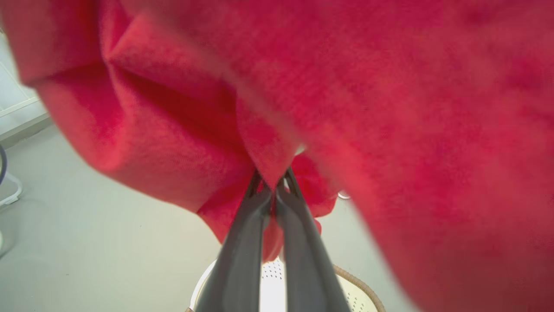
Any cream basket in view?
Yes.
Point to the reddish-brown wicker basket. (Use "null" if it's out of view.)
null
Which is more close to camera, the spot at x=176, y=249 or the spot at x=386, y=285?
The spot at x=386, y=285.
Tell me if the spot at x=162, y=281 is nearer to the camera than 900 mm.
Yes.
